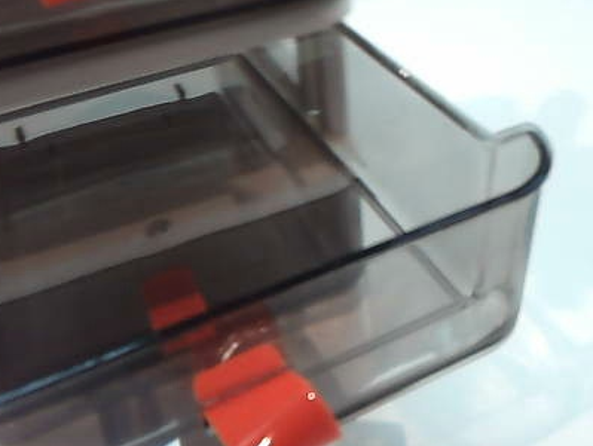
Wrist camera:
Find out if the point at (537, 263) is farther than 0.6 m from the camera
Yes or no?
No
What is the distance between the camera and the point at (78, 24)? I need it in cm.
About 15.9 cm.
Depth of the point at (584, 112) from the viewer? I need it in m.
I'd estimate 0.304 m.
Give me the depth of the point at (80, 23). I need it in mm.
Estimated at 159 mm.
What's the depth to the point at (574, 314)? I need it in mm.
Somewhere near 210 mm.
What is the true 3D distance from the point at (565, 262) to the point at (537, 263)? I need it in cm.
It comes to 1.0 cm.
